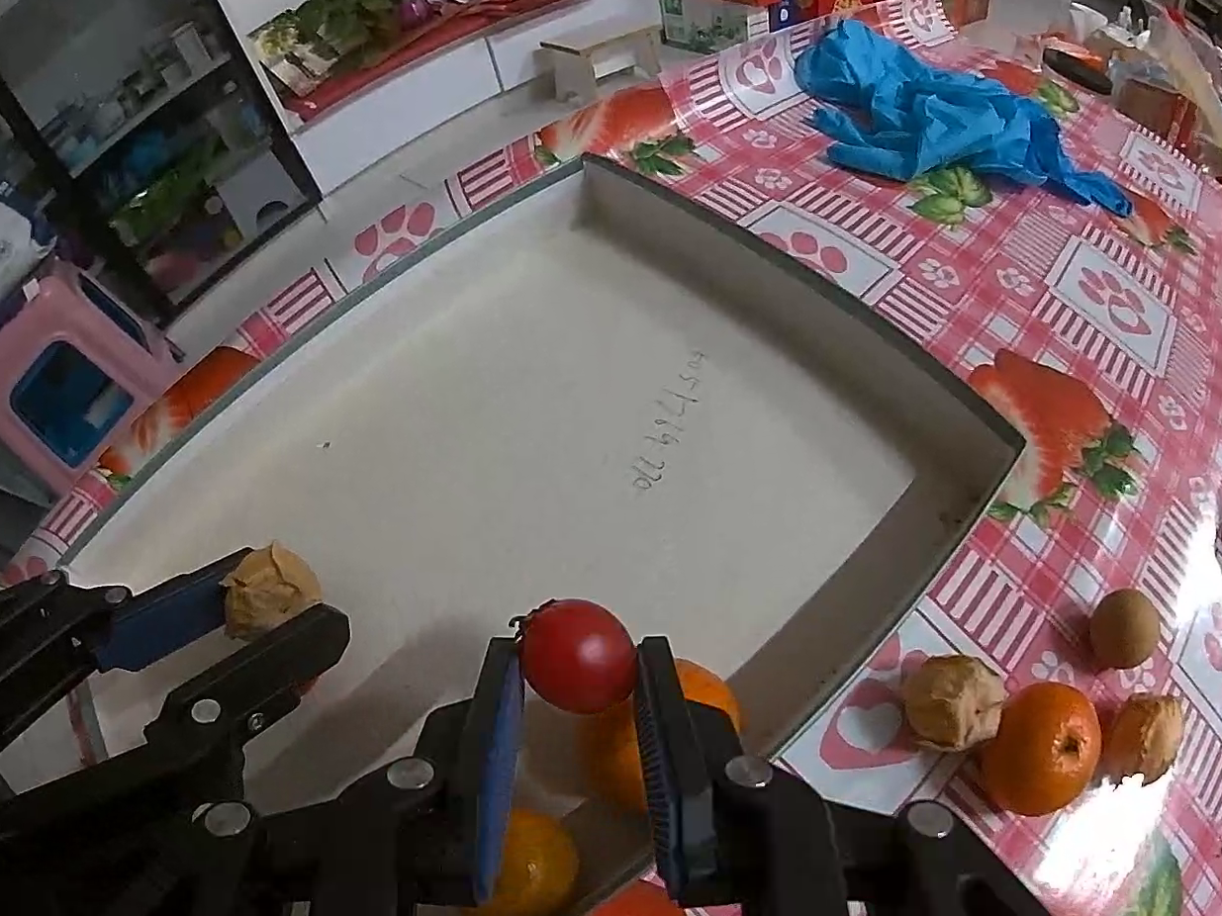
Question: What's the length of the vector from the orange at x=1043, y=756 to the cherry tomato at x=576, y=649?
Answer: 12.5 cm

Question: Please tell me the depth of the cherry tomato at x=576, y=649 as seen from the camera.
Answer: 10.8 cm

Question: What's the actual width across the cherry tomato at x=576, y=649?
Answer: 2.2 cm

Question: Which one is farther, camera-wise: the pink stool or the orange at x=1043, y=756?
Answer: The pink stool

